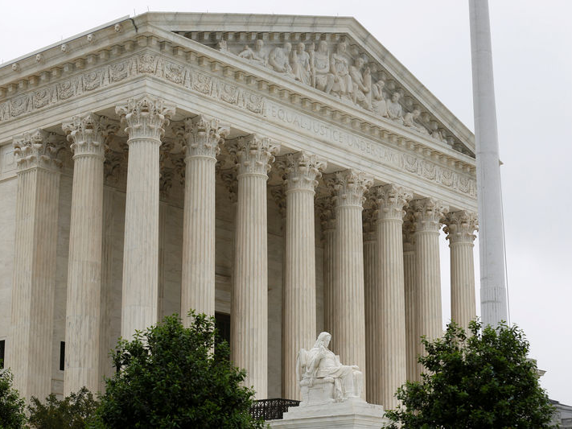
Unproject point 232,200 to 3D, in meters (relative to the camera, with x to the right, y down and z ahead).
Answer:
(-2.55, -0.65, 51.43)

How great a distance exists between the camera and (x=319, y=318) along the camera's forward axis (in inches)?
2186

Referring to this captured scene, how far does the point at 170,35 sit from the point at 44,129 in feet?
21.9

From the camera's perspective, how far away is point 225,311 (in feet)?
171

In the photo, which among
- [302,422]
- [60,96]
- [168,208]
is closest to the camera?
[302,422]

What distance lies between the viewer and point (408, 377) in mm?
54204

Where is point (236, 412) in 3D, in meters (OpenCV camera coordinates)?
(-1.20, 4.83, 26.54)

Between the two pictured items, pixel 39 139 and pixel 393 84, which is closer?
pixel 39 139

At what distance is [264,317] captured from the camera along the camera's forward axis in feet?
142

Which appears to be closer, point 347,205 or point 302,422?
point 302,422

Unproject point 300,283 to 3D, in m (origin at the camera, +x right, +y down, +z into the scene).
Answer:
(0.61, 2.89, 45.50)

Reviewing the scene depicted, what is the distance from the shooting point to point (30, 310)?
137 ft

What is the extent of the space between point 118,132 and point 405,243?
20.2 m

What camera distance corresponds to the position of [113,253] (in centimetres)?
4715

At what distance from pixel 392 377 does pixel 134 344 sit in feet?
79.6

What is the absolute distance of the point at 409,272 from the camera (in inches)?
2236

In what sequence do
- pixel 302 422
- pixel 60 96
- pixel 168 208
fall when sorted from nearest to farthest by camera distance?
pixel 302 422, pixel 60 96, pixel 168 208

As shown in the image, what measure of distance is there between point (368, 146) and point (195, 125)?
35.5 ft

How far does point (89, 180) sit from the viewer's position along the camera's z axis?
136 ft

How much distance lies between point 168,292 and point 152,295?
10.6m

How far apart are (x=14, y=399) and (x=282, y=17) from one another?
71.9 ft

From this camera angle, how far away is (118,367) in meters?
27.6
